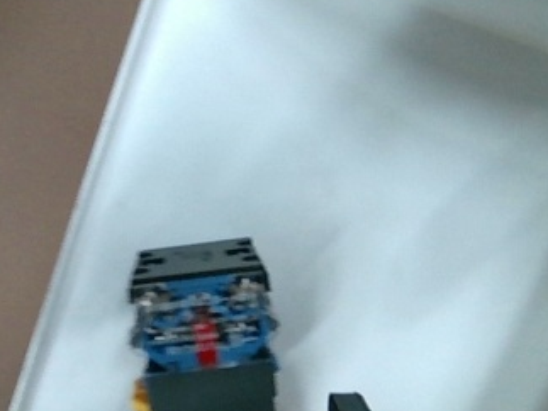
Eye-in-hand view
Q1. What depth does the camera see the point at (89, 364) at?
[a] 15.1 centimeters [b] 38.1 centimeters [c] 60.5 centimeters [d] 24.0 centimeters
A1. [d]

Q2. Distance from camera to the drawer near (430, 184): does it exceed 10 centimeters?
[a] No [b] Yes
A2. [b]

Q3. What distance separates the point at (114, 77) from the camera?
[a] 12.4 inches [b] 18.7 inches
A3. [a]

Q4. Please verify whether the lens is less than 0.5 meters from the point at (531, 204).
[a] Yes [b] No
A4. [a]

